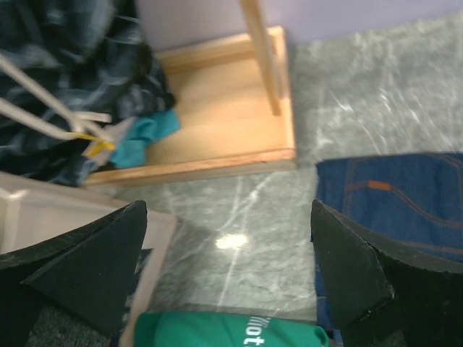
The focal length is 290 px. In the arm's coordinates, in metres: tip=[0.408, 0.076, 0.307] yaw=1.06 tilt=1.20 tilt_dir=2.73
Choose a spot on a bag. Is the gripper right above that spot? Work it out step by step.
Bag: pixel (169, 329)
Spot straight below the gripper: (287, 243)
Error right in the image ≈ -0.162 m
Error up in the image ≈ -0.116 m
Image right, in the arm's axes = (cos(yaw), sin(yaw)) = (cos(1.06), sin(1.06)) = (0.489, 0.872)
Image up, in the arm's axes = (-sin(yaw), cos(yaw)) = (-0.872, 0.489)
Move = error right * image right + error up * image up = -0.162 * (0.489, 0.872) + (-0.116) * (-0.872, 0.489) = (0.022, -0.198) m
New position = tip + move = (0.408, 0.076) + (0.022, -0.198) = (0.430, -0.122) m
Length of the move = sqrt(0.022^2 + (-0.198)^2) = 0.199 m
Lined up (within 0.02 m)? 0.199 >= 0.02, so no
